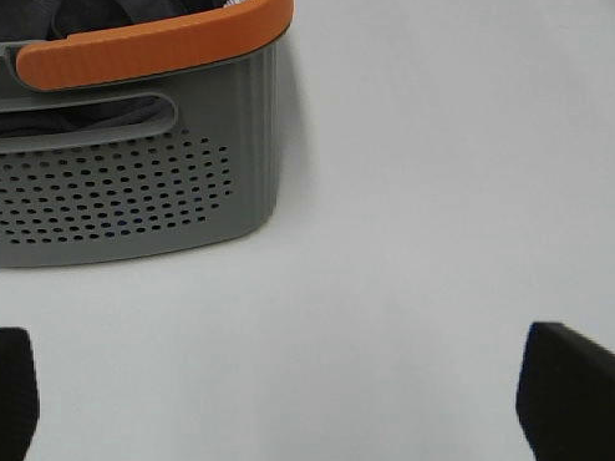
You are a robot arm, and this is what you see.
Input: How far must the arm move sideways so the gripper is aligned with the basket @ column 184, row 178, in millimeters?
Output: left: 55
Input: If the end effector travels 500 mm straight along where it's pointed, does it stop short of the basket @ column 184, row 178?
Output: no
